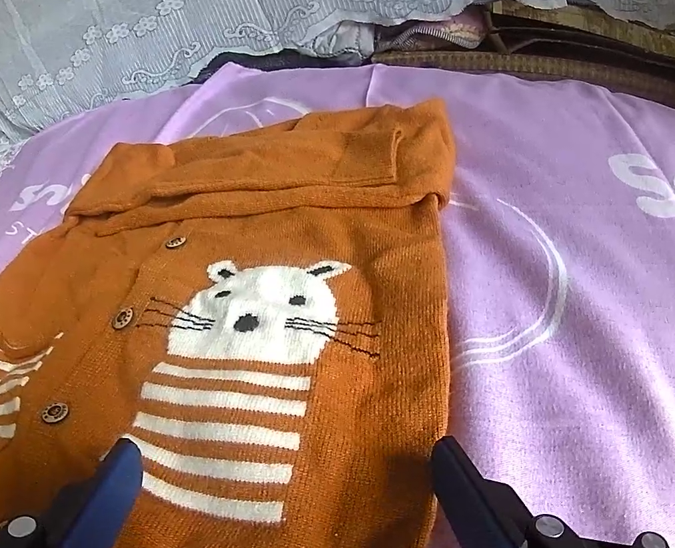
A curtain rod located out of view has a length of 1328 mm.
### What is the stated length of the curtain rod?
1328 mm.

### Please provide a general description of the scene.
A knitted garment bearing an animal design lies partly folded on a purple fabric with pale printed lettering and curved lines. Pale, lace-like patterned fabric is visible in the background, and two dark gripper fingers extend into the lower part of the view.

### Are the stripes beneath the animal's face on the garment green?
No, those stripes are white.

### How much more remote from the camera is the point at x=460, y=160 than the white cat motif seen at x=265, y=304, in cm? Answer in a sentence.
I'd say 10.5 cm.

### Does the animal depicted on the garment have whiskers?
Yes, it has whiskers.

